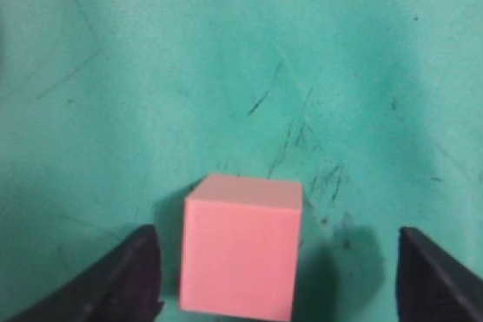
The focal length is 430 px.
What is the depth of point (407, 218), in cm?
14.4
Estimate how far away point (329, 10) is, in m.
0.138
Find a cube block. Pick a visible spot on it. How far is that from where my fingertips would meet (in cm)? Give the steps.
Where the fingertips would meet: at (275, 226), depth ≈ 12.1 cm
Cube block: at (242, 247), depth ≈ 11.5 cm
Ahead = object depth - fingertip depth = 11.5 - 12.1 = -0.6 cm
Right of the fingertips ≈ -0.9 cm
Down from the fingertips ≈ 0.5 cm
Straight-line distance = √(ahead² + right² + down²) = √((-0.6)² + (-0.9)² + 0.5²) = 1.2 cm
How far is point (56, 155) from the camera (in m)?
0.149
